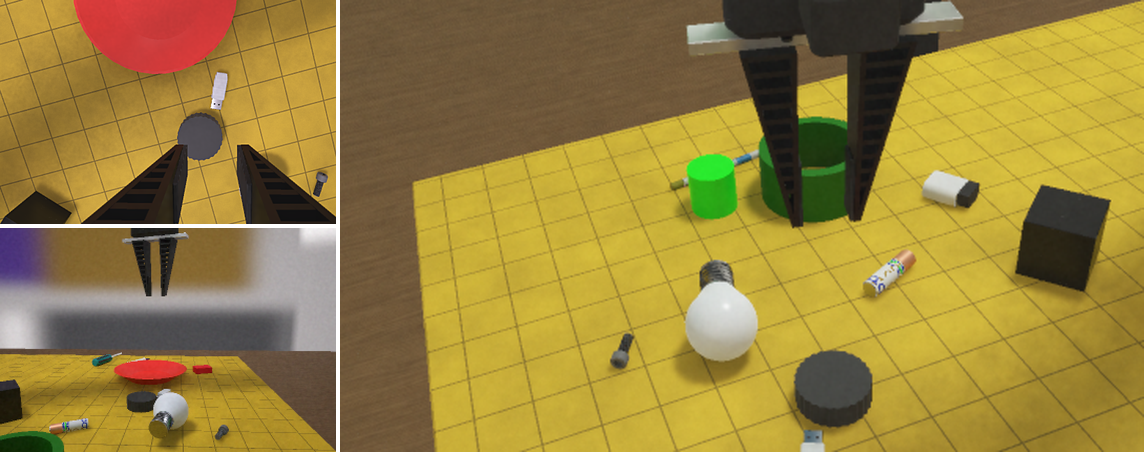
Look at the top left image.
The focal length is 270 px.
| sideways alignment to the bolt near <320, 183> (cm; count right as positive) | 12.9 |
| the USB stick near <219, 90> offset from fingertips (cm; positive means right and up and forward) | (0.8, 0.1, 18.0) |
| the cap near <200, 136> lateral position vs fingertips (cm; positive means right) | -1.3 |
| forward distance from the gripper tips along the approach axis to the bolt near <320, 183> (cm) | 18.1 |
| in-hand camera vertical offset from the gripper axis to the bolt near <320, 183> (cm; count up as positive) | -11.0 |
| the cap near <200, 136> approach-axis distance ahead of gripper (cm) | 17.1 |
